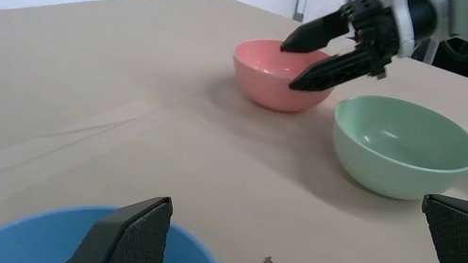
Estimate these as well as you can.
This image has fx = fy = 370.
Is the green bowl @ [401, 150] too wide for the robot's fingers, which open to 20 cm? Answer: no
The blue bowl @ [9, 261] stays where it is. Does the green bowl @ [401, 150] need to be moved left or right to reach it? Answer: left
If a person carried the green bowl @ [401, 150] to the blue bowl @ [9, 261], would they be moving it farther from the camera or closer to the camera? Answer: closer
Starting at the blue bowl @ [9, 261] in the picture, would you move down or up to reach the green bowl @ [401, 150]? Answer: up
